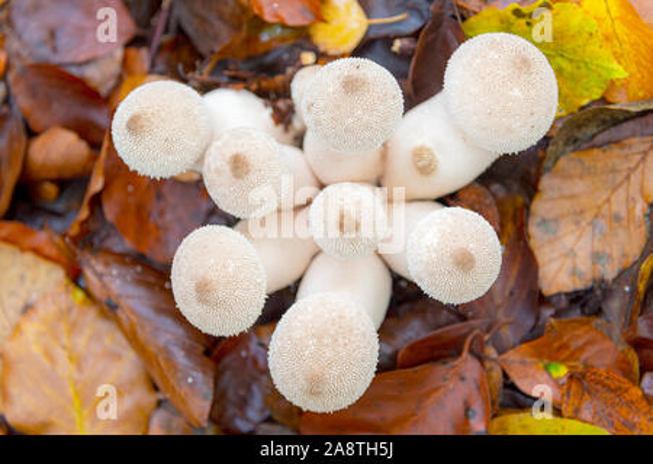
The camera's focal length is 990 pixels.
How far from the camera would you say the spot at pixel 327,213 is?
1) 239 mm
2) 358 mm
1
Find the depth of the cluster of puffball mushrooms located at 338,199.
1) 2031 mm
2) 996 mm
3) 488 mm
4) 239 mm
4
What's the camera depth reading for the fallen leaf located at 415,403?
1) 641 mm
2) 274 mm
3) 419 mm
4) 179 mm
2
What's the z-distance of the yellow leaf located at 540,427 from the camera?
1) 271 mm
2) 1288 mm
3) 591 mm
1
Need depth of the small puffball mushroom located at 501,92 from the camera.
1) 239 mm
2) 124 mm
1
